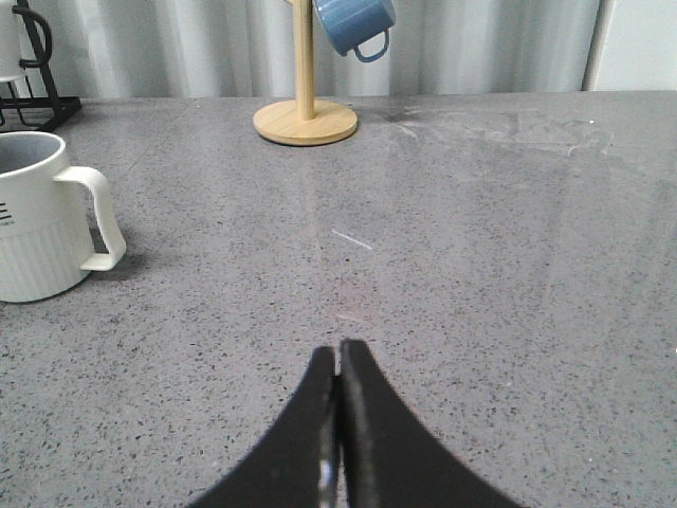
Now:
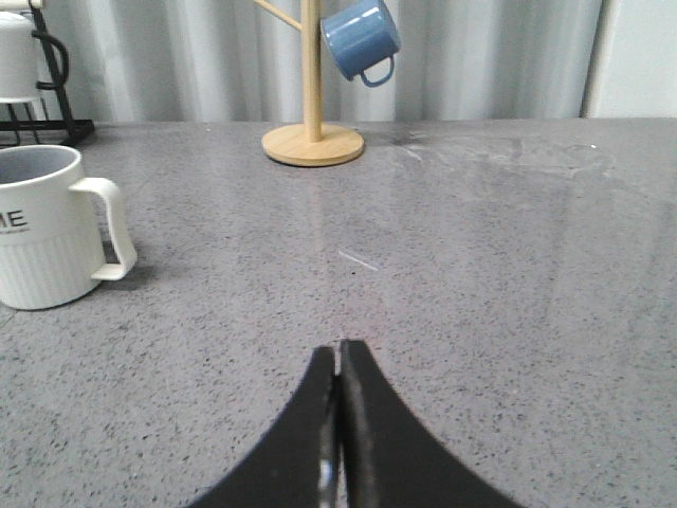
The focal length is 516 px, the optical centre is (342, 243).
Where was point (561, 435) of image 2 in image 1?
[554, 429]
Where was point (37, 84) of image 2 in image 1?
[21, 62]
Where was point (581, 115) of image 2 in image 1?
[582, 89]
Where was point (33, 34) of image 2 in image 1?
[14, 10]
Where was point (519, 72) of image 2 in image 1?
[517, 43]
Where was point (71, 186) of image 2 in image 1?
[56, 176]
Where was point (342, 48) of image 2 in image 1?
[335, 22]
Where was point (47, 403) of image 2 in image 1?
[38, 403]
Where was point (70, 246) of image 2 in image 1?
[56, 238]
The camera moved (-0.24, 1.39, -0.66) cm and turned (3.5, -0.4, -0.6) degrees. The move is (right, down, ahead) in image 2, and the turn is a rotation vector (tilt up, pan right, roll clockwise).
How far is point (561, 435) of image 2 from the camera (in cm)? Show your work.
In image 1: (554, 429)
Lens distortion: small
Without the rotation = (554, 429) rotated by (-3.5, 0.4, 0.6) degrees = (561, 468)
Disparity in y = 468 - 435 = 33 px
Pixels from centre = 468 - 243 = 225 px
Depth = (focal length * move down - pixels from centre * move ahead) / disparity = (516 * 1.39 - 225 * (-0.66)) / 33 = (717.24 - (-148.5)) / 33 = 865.74 / 33 = 26.2 cm
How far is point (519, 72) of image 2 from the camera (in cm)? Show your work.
In image 1: (517, 43)
Lens distortion: small
Without the rotation = (517, 43) rotated by (-3.5, 0.4, 0.6) degrees = (519, 80)
Disparity in y = 80 - 72 = 8 px, too small to triangulate
Depth: about 73.4 cm
